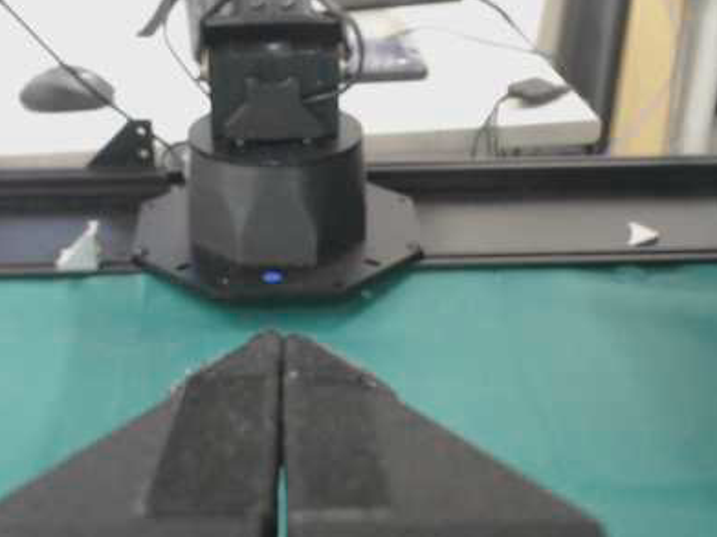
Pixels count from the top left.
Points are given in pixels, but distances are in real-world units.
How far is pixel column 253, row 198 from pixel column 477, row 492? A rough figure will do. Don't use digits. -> Sixty-seven centimetres
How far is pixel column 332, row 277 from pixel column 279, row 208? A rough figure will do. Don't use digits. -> Six centimetres
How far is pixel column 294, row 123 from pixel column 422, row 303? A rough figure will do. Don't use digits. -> Fourteen centimetres
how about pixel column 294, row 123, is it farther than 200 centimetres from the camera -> No
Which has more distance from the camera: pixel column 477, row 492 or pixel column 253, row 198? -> Pixel column 253, row 198
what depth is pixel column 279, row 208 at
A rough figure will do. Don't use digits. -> Seventy-seven centimetres
